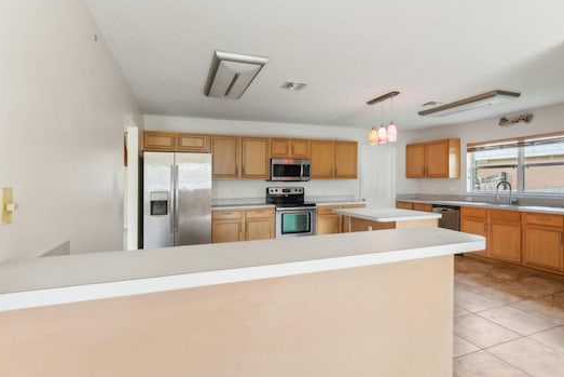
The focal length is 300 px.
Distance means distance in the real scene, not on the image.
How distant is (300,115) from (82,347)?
171 inches

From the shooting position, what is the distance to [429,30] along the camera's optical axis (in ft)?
6.62

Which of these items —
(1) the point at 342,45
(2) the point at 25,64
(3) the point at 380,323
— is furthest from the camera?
(1) the point at 342,45

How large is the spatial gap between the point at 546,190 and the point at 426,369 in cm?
446

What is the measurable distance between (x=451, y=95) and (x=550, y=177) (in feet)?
7.48

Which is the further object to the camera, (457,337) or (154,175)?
(154,175)

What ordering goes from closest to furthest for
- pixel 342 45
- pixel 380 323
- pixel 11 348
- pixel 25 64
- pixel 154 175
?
pixel 11 348 → pixel 25 64 → pixel 380 323 → pixel 342 45 → pixel 154 175

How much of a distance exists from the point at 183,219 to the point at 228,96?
1773 mm

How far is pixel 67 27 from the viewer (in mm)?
1539

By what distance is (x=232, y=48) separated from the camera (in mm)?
2415

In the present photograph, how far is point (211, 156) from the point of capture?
15.6ft

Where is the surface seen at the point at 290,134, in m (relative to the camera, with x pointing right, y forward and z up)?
(0.18, 5.71, 1.04)

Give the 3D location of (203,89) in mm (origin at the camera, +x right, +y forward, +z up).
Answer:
(-895, 3514, 1148)

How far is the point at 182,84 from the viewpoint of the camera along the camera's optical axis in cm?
337

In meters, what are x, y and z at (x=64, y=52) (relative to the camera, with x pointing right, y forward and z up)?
(-1.03, 1.49, 0.65)

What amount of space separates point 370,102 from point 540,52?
1858mm

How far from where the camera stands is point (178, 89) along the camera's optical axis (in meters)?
3.53

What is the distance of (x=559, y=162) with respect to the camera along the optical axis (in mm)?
4113

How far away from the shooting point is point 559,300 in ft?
9.92

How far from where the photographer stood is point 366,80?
308 cm

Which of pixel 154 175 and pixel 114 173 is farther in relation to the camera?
pixel 154 175

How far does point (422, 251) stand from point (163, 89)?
3.36 m

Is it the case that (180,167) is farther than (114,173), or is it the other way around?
(180,167)
